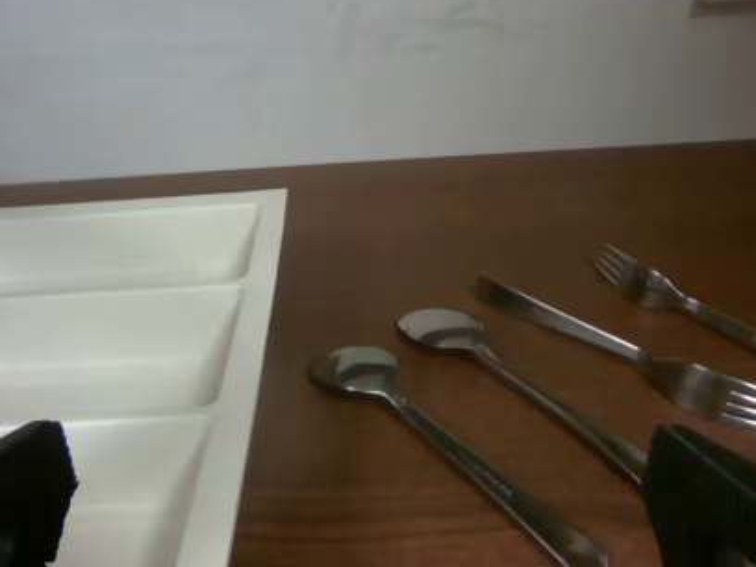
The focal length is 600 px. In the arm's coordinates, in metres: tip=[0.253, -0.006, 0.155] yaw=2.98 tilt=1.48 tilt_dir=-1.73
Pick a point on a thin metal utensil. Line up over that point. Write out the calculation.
Thin metal utensil: at (732, 401)
Going straight down, the gripper lands: below the picture
Gap right in the picture: about 0.191 m
Gap up in the picture: about 0.165 m
Picture right, in the arm's axes = (cos(yaw), sin(yaw)) = (cos(2.98), sin(2.98)) = (-0.987, 0.161)
Picture up, in the arm's axes = (-sin(yaw), cos(yaw)) = (-0.161, -0.987)
Move = gap right * picture right + gap up * picture up = 0.191 * (-0.987, 0.161) + 0.165 * (-0.161, -0.987) = (-0.215, -0.132) m
Goal = tip + move = (0.253, -0.006) + (-0.215, -0.132) = (0.038, -0.138) m
Length of the move = sqrt((-0.215)^2 + (-0.132)^2) = 0.252 m
Lined up before the move (within 0.02 m)? 0.252 >= 0.02, so no
